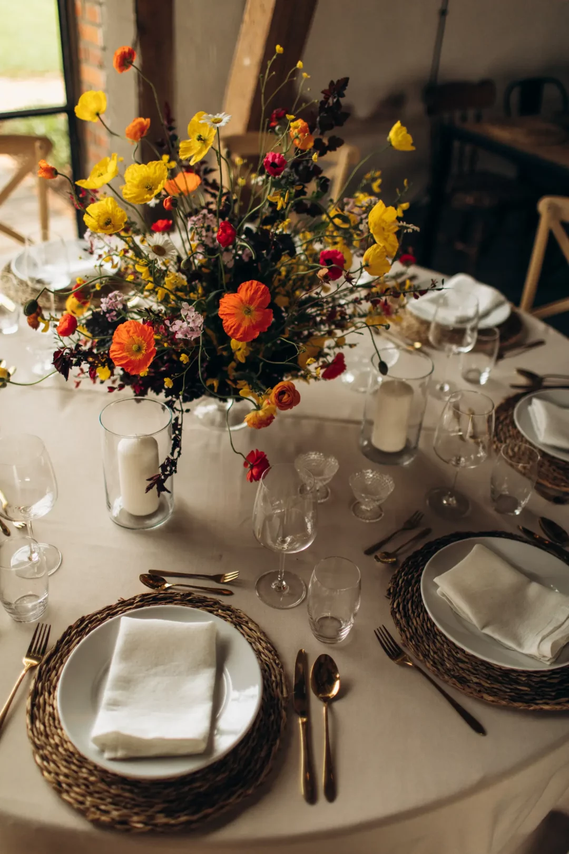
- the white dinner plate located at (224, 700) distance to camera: 4.4 feet
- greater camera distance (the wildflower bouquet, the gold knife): the wildflower bouquet
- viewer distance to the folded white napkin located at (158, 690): 4.4 feet
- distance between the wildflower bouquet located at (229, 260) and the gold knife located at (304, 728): 2.3 feet
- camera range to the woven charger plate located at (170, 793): 4.1 feet
